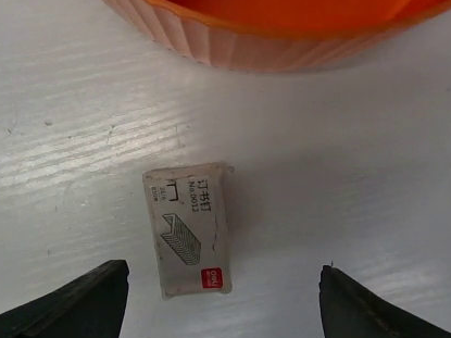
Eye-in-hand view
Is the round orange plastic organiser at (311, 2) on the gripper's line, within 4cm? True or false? false
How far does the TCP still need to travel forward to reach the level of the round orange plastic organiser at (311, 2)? 95mm
